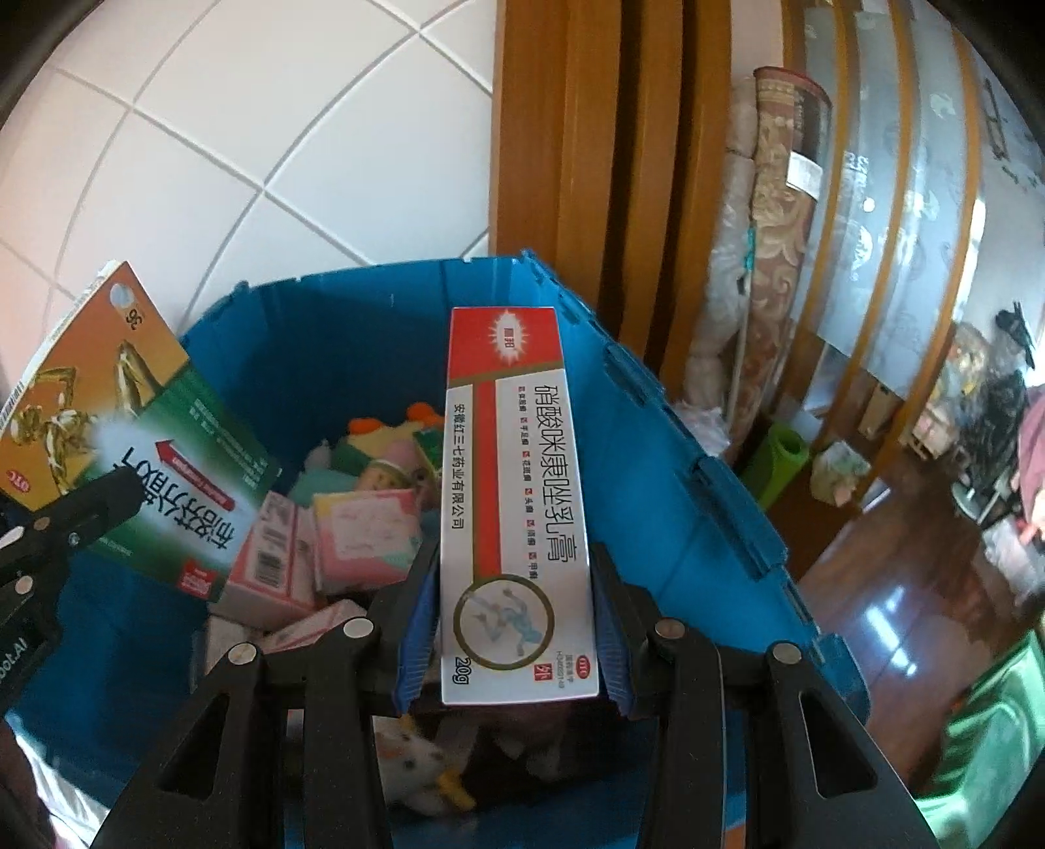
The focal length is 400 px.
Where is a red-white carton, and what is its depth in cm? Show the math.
Pixel: (513, 503)
Opposite edges: (440, 507), (582, 504)
Apparent size = sqrt((582 - 440)^2 + (507 - 504)^2) = 142 px
True size: about 3.9 cm
Depth = focal length * true size / apparent size = 400 * 3.9 / 142 = 11.0 cm
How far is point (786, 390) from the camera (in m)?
1.061
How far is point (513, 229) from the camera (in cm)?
64.7
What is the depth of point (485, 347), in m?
0.136
